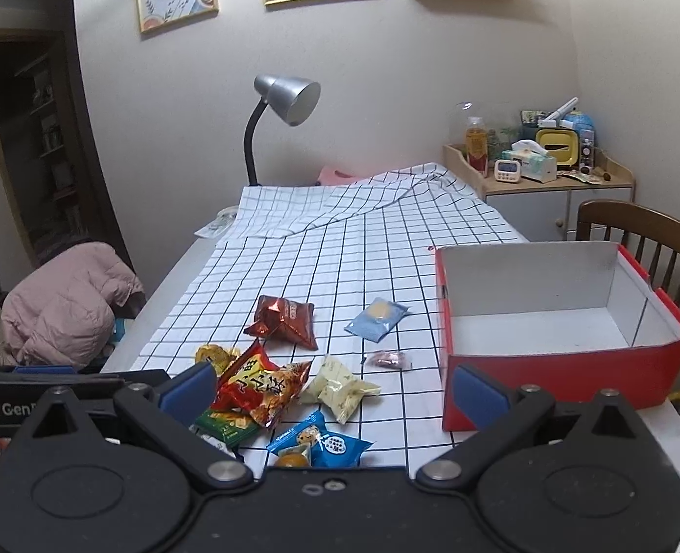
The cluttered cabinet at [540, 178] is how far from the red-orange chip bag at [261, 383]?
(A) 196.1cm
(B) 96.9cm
B

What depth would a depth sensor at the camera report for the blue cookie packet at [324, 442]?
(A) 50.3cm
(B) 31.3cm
B

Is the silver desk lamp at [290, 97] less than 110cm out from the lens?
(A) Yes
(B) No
A

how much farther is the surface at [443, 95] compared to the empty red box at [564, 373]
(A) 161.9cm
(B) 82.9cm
B

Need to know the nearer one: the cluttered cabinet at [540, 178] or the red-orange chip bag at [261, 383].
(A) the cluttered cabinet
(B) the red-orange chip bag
B

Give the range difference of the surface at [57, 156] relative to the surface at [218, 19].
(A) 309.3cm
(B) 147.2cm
B

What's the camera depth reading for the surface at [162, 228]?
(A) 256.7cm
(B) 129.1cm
B

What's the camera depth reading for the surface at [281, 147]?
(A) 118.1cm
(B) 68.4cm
A

